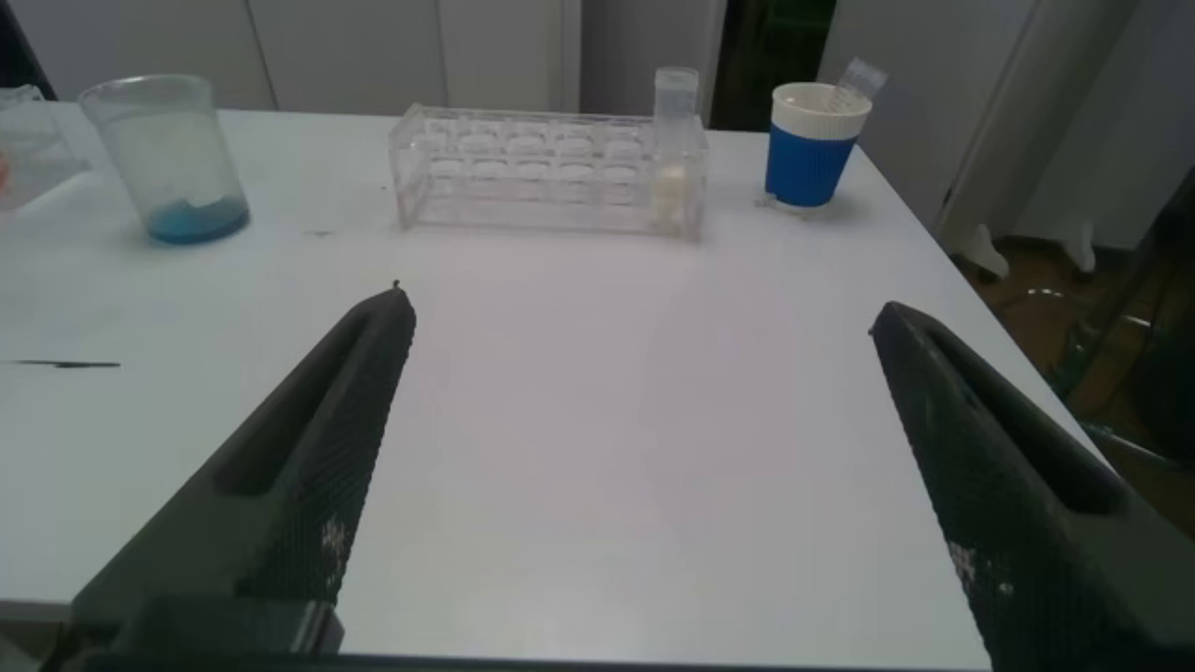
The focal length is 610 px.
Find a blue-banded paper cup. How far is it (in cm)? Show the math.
Pixel: (815, 133)
Edges: (782, 202), (828, 84)
Span in the image = sqrt((828 - 782)^2 + (202 - 84)^2) = 127 px
Physical span: about 10.5 cm
Depth = focal length * physical span / span in the image = 610 * 10.5 / 127 = 50.4 cm
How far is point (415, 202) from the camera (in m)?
0.475
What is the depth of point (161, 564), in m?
0.066
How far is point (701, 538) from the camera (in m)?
0.280
